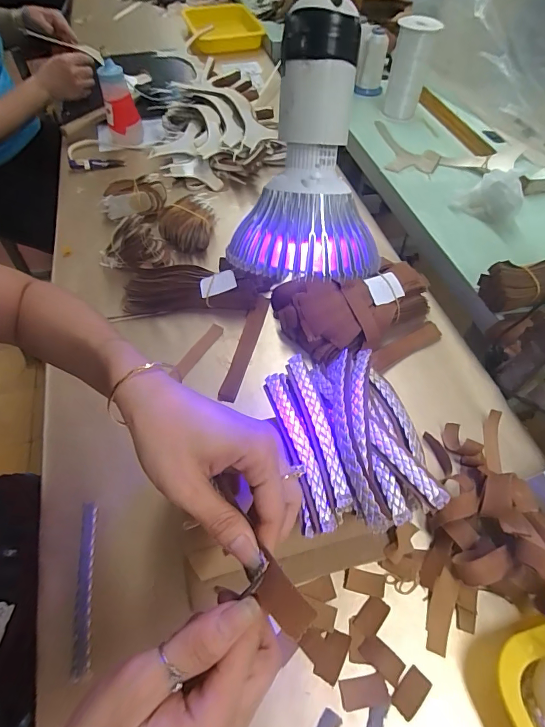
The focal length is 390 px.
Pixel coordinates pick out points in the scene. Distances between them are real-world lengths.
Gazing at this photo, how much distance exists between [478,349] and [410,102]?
53.6cm

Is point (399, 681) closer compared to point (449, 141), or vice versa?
point (399, 681)

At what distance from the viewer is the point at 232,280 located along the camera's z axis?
0.51 meters

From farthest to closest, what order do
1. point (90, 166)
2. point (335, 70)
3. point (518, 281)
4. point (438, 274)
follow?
point (90, 166), point (438, 274), point (518, 281), point (335, 70)

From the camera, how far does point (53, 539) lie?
38.2 centimetres

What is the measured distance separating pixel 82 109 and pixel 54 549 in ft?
2.76

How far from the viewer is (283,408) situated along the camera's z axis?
0.33 meters

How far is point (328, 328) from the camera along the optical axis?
473mm

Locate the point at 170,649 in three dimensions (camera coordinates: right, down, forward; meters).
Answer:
(-0.049, 0.137, 0.190)

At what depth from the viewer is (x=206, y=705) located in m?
0.18

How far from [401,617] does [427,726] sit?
7.2 cm

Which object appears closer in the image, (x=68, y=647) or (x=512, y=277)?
(x=68, y=647)

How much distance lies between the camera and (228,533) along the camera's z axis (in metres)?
0.22

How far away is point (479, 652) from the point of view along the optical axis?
33.8 centimetres

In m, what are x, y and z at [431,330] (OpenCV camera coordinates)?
(0.208, -0.043, 0.515)

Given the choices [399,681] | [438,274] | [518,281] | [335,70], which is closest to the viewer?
[335,70]

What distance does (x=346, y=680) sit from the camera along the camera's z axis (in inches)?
12.69

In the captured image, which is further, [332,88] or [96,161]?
[96,161]

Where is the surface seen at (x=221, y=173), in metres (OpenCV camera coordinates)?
(-0.092, -0.346, 0.720)

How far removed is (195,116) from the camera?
29.60 inches

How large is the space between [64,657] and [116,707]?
0.20m

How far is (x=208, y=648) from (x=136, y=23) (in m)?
1.50

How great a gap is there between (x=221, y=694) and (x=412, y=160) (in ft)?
2.56
